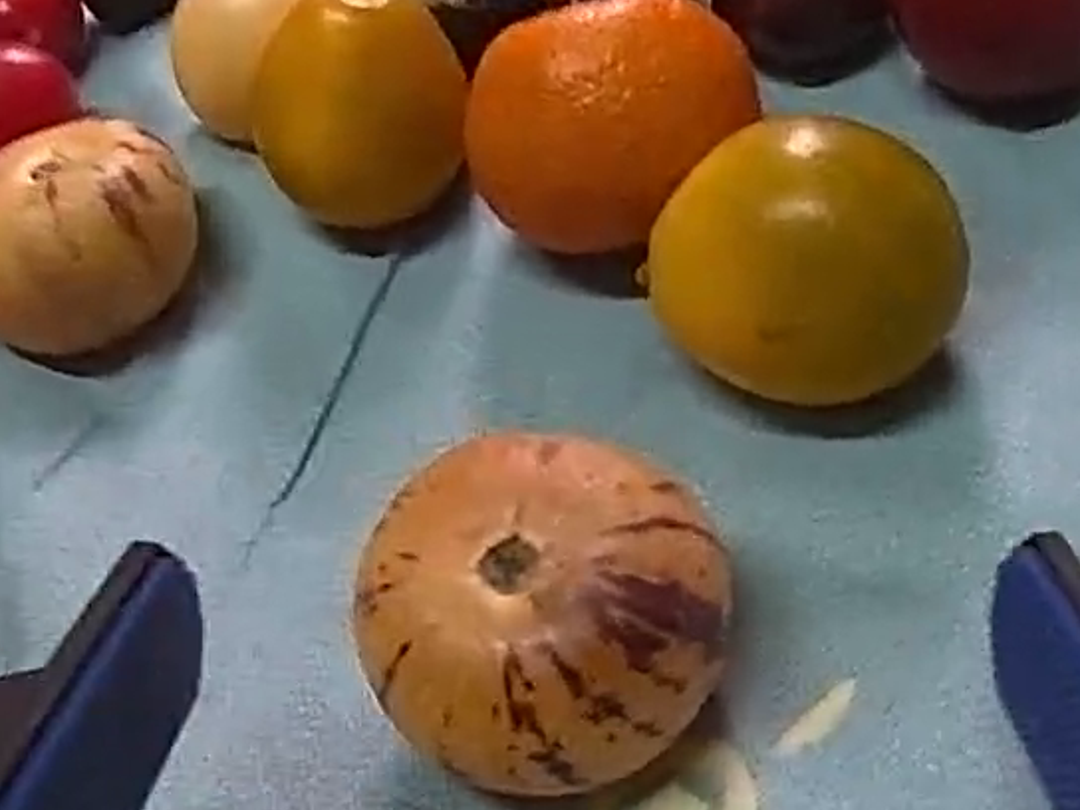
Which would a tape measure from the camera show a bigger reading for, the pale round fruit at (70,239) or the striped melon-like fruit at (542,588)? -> the pale round fruit
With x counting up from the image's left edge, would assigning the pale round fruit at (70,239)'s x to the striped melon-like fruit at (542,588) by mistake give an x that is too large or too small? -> too small
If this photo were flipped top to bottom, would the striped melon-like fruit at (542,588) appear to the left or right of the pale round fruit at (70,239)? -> right
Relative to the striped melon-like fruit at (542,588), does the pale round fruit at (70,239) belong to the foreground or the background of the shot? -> the background
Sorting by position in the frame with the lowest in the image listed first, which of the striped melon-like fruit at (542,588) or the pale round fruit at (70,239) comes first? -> the striped melon-like fruit
